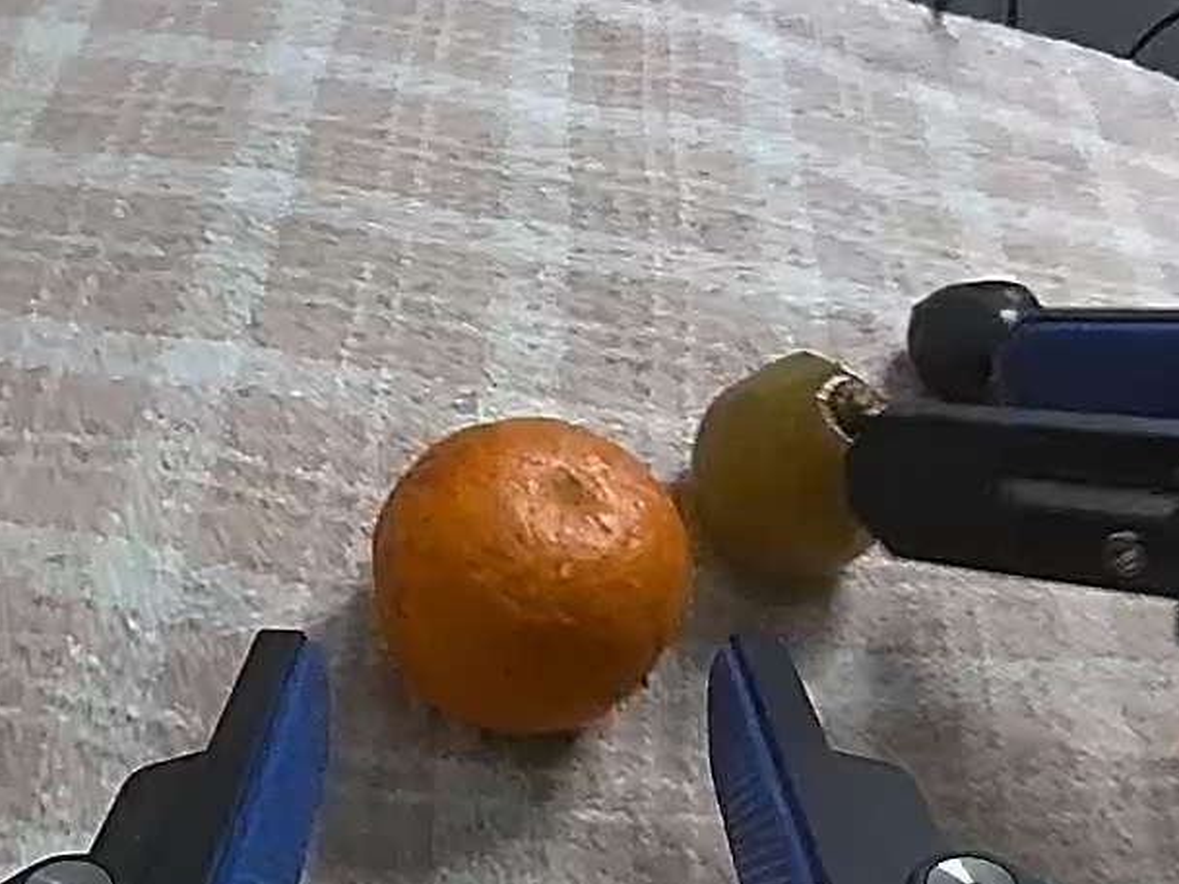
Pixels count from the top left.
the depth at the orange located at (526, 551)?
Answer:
Looks like 13.0 cm.
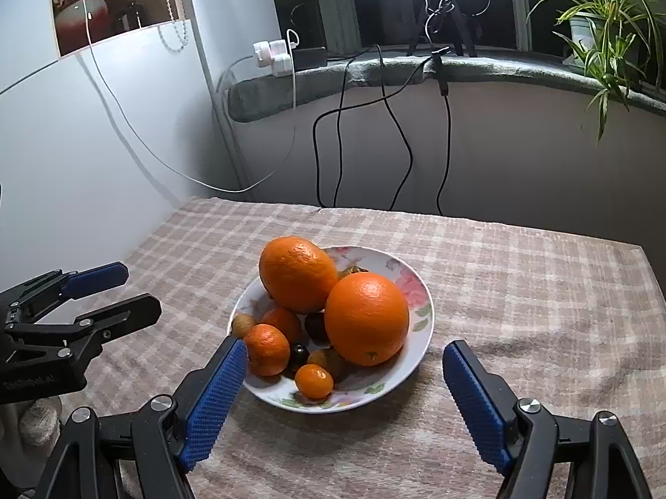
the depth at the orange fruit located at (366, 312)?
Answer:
Looks like 20.6 cm.
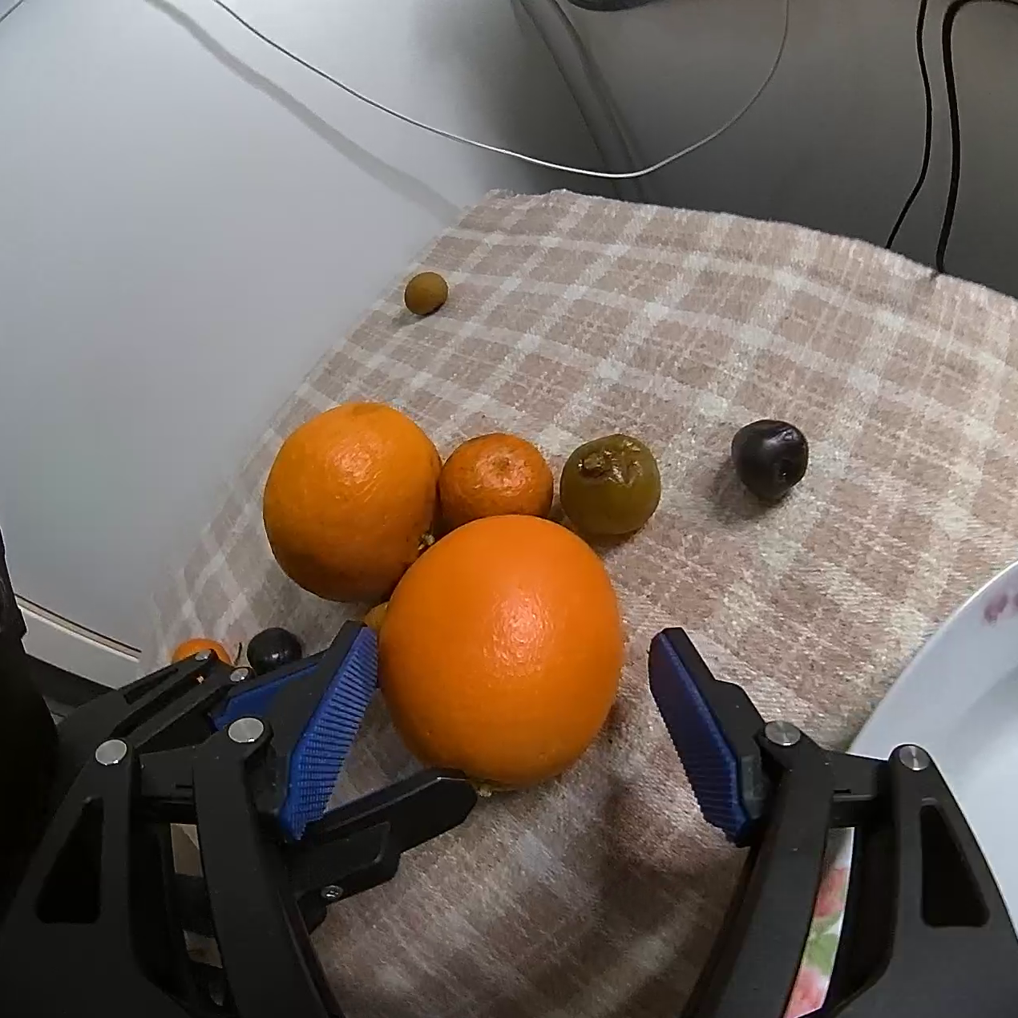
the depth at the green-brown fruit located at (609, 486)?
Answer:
Looks like 14.6 cm.
